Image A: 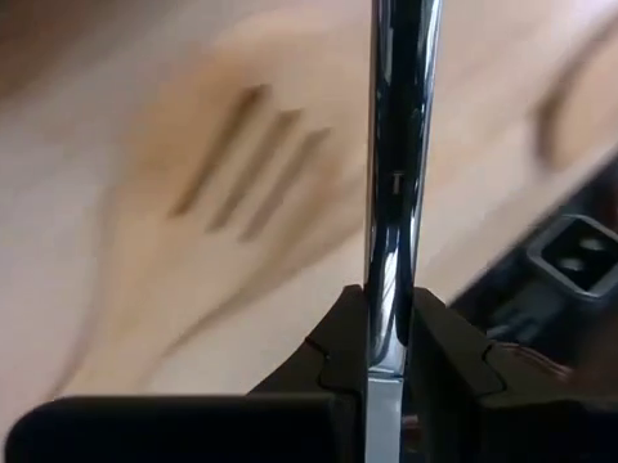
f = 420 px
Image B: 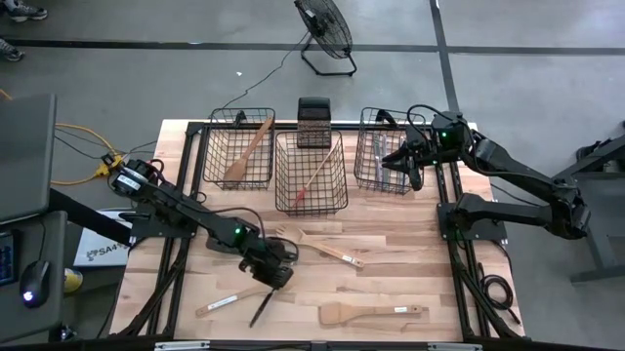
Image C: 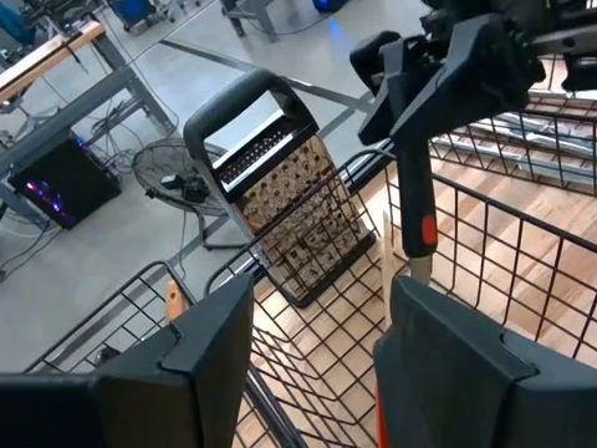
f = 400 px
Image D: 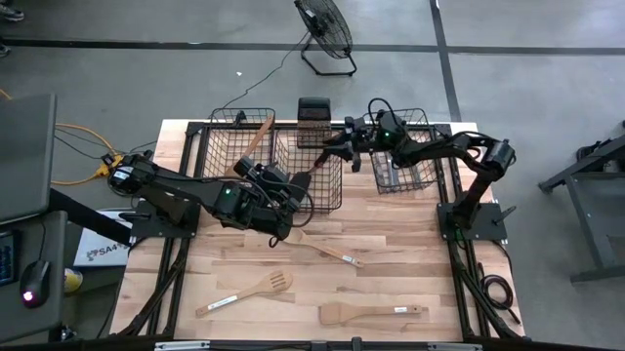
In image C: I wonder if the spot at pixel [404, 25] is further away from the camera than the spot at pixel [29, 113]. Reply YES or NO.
NO
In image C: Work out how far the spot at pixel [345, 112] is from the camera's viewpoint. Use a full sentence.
From the lens, the spot at pixel [345, 112] is about 228.8 centimetres away.
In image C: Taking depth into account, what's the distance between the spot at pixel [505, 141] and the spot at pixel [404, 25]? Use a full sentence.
From the spot at pixel [505, 141] to the spot at pixel [404, 25] it is 245.0 centimetres.
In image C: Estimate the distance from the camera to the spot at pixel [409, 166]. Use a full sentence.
The scene depth at the spot at pixel [409, 166] is 25.4 centimetres.
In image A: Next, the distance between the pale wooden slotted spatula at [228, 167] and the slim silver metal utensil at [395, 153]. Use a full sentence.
The distance separating the pale wooden slotted spatula at [228, 167] and the slim silver metal utensil at [395, 153] is roughly 7.1 centimetres.
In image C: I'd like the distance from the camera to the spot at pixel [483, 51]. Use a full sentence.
The scene depth at the spot at pixel [483, 51] is 23.1 centimetres.
